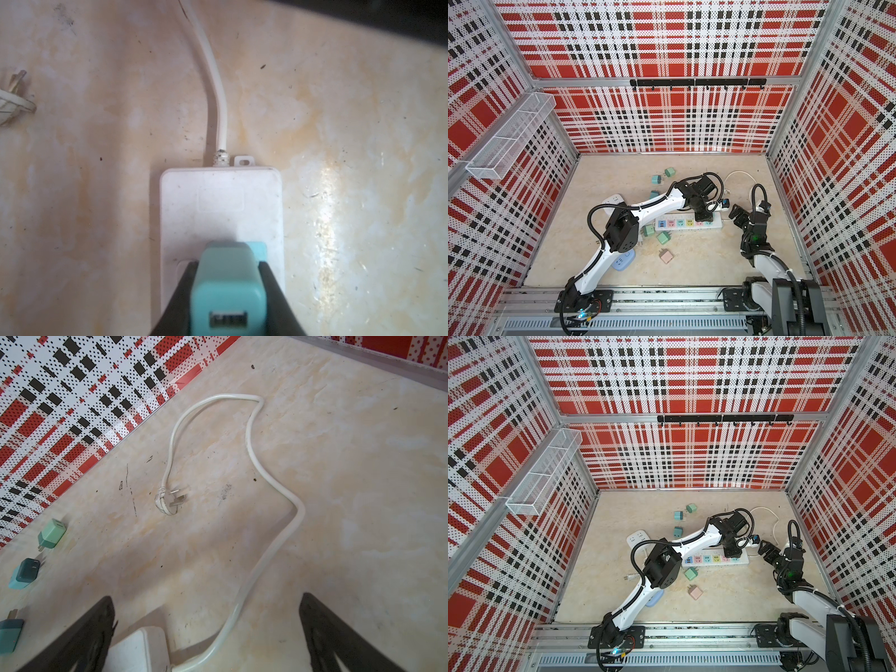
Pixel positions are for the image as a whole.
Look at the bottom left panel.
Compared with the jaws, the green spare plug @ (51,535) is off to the left.
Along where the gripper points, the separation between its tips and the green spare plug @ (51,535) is 9.9 in.
